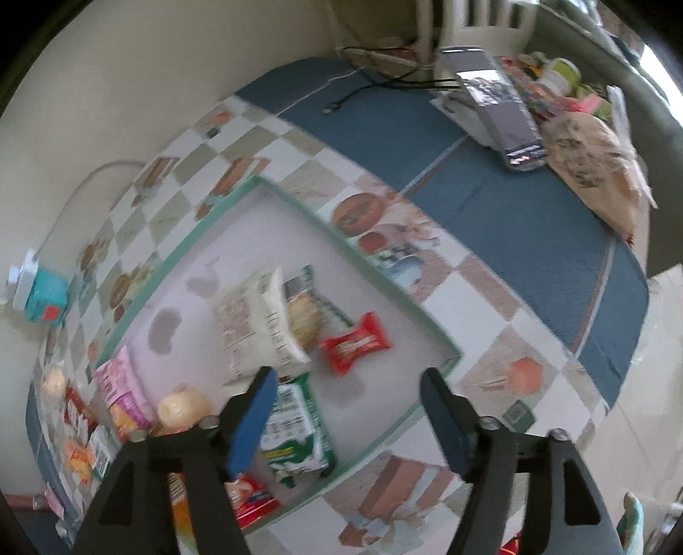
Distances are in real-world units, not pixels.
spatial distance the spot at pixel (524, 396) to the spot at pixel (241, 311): 8.5 inches
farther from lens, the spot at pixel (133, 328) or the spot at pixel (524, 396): the spot at pixel (133, 328)
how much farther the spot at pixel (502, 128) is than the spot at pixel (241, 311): 1.1 inches
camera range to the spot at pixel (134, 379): 7.5 inches
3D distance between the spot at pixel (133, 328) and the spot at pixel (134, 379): 2.2 inches
